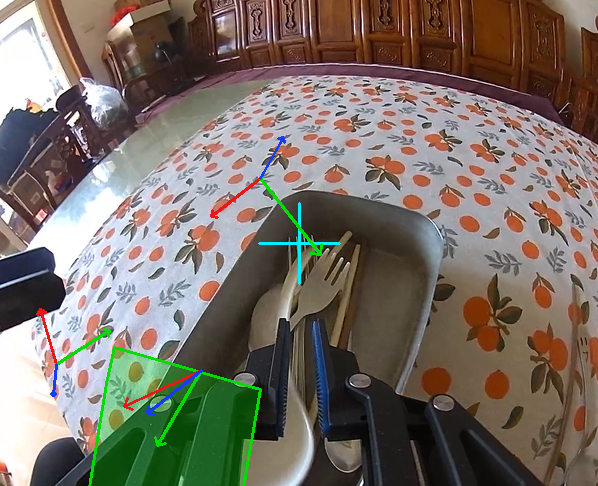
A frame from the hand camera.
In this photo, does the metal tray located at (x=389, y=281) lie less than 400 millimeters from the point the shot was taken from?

Yep

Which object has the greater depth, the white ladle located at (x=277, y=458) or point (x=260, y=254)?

Point (x=260, y=254)

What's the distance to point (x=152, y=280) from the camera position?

Approximately 255 millimeters

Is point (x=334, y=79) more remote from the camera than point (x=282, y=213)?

Yep

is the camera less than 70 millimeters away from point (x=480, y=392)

Nope

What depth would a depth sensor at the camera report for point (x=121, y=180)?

Approximately 453 millimeters

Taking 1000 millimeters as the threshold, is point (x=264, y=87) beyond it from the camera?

Nope

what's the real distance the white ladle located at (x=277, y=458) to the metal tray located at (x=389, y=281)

Approximately 151 millimeters

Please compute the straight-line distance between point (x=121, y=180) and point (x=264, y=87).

Approximately 404 millimeters

